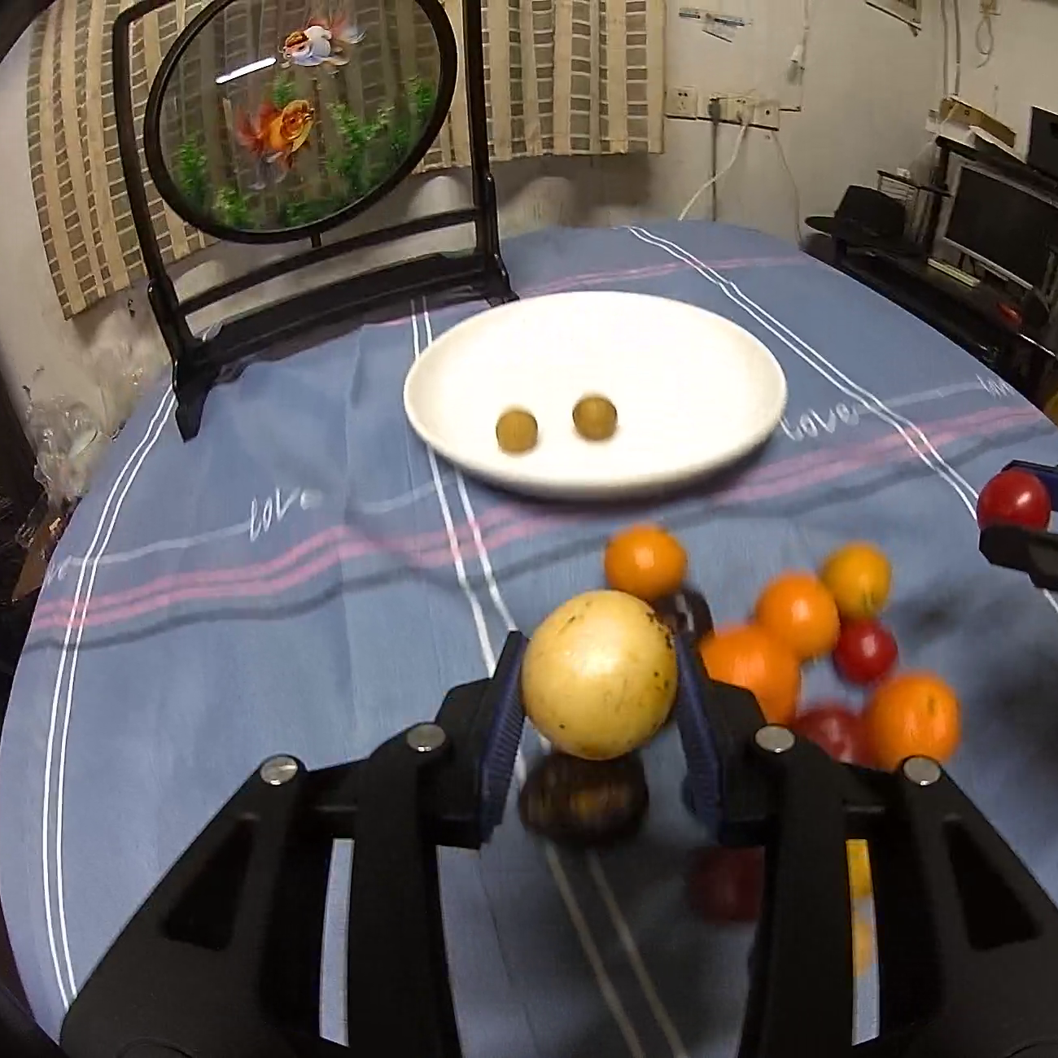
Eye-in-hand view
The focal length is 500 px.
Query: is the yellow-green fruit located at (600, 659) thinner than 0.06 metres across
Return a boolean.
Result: True
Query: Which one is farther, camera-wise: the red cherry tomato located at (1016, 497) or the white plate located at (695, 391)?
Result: white plate
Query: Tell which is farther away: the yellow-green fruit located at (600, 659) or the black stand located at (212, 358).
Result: black stand
